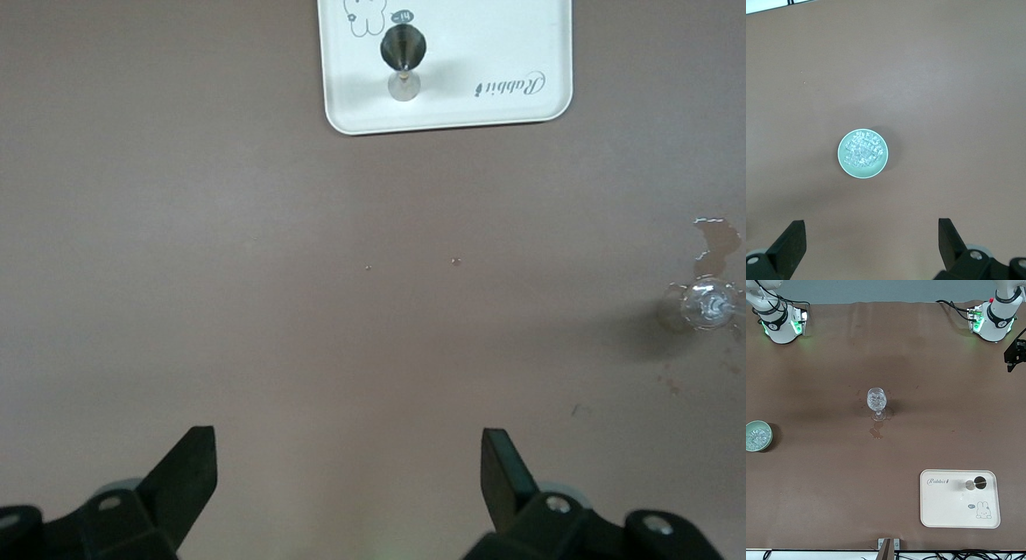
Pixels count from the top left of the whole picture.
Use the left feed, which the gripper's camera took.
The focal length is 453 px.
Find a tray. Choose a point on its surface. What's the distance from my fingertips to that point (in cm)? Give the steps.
Where the fingertips would meet: pixel (348, 456), depth ~ 16.4 cm
Tray: pixel (513, 68), depth ~ 56.0 cm
Ahead = object depth - fingertip depth = 56.0 - 16.4 = 39.6 cm
Right of the fingertips ~ 18.1 cm
Down from the fingertips ~ -33.1 cm
Straight-line distance = sqrt(ahead**2 + right**2 + down**2) = sqrt(39.6**2 + 18.1**2 + (-33.1)**2) = 54.7 cm
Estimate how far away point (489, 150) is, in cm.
57.6
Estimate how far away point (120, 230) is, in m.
0.612
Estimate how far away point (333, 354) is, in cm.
62.0
